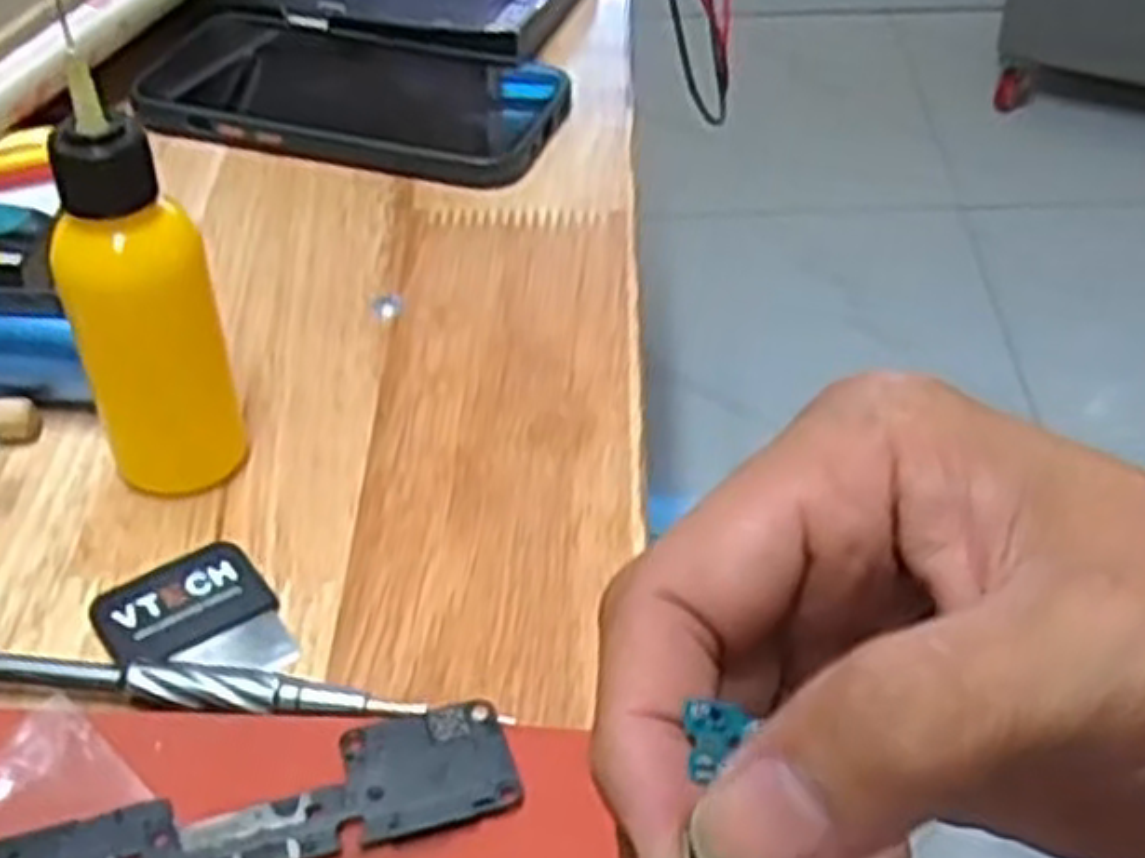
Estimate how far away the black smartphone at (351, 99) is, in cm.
47.7
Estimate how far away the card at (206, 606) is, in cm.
31.7
